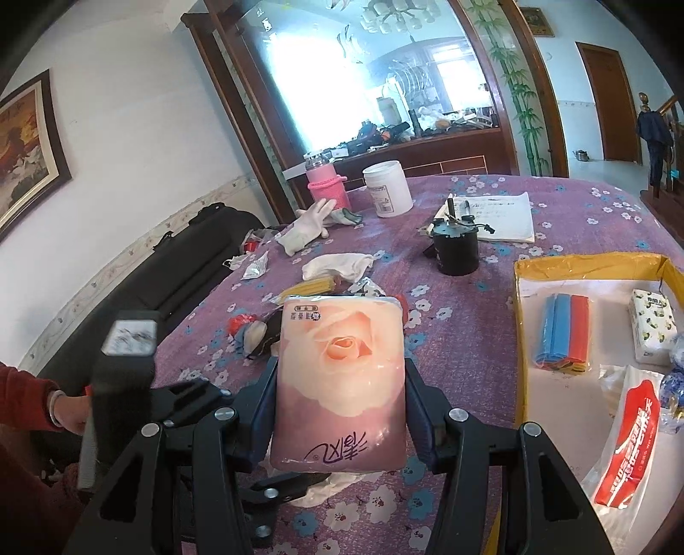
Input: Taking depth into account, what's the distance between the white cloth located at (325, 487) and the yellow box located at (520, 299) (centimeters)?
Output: ~20.5 centimetres
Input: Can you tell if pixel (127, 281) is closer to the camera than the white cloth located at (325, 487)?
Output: No
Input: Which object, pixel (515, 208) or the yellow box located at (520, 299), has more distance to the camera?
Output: Pixel (515, 208)
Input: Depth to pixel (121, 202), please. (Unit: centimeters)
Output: ~108.0 centimetres
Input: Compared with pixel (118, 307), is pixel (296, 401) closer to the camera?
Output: Yes
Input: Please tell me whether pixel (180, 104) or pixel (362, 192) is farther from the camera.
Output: Pixel (180, 104)
